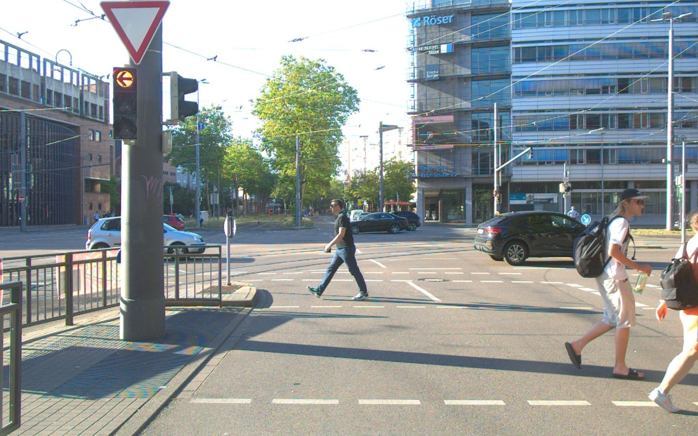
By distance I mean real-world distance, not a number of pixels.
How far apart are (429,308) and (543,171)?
175 feet

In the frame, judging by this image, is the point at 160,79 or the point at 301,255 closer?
the point at 160,79

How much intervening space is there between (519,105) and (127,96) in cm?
5721

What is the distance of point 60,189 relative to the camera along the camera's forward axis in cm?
7405

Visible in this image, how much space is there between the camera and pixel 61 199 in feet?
244

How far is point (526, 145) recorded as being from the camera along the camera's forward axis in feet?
197

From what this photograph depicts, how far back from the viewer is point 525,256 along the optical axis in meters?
18.0

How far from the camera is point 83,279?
8.79 metres

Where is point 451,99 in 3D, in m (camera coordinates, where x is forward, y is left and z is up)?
(63.16, -10.75, 11.79)

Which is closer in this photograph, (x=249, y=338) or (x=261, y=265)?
(x=249, y=338)

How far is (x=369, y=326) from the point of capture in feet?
27.1

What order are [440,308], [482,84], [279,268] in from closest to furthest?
[440,308] < [279,268] < [482,84]

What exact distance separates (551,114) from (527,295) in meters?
51.7

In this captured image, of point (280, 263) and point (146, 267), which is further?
point (280, 263)

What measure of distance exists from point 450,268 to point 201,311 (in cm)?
900

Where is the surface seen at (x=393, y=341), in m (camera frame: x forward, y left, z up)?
(7.40, -0.55, -1.43)

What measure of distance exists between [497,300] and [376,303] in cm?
225

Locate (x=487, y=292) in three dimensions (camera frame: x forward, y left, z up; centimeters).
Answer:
(1189, -272, -140)

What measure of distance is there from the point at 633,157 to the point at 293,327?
191 ft

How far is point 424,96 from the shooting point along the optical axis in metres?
64.5

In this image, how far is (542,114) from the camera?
2348 inches

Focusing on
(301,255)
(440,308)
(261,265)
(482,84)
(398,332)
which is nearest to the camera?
(398,332)

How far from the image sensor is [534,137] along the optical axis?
59.8 meters
